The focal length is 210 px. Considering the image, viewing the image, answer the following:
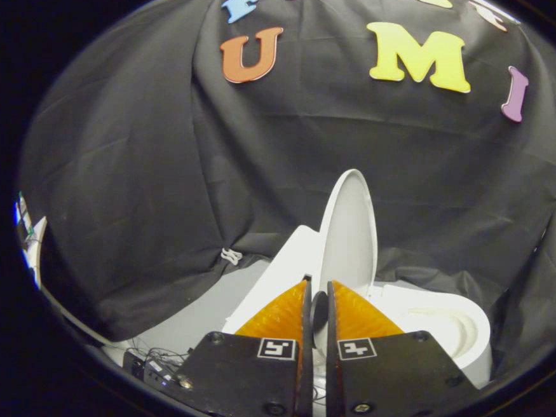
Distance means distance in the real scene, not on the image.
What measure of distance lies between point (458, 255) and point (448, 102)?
2.842ft

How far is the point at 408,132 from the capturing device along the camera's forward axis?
0.612 metres

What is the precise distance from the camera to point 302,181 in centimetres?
98.6

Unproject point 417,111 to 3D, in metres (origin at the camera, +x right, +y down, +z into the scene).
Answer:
(0.494, -0.421, 0.545)

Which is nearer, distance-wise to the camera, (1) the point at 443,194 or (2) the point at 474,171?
(2) the point at 474,171

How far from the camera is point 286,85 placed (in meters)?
0.737

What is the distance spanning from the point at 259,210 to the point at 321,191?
1.375 feet

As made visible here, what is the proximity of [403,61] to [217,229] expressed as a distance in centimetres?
133.7

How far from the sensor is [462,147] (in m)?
0.514

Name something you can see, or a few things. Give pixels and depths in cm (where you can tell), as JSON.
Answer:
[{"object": "toilet lid", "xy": [348, 225]}, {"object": "white tank", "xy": [284, 269], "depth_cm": 39.5}]

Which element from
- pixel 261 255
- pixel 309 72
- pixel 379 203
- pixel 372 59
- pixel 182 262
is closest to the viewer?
pixel 372 59

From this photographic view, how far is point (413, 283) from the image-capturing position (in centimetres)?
91.4

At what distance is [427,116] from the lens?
53.3 centimetres

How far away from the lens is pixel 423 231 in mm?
797

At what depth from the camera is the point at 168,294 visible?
926 millimetres

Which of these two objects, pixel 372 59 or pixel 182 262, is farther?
pixel 182 262

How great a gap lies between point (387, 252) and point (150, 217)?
1.236 metres

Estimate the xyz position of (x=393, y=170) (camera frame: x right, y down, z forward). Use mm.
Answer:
(466, -180, 733)
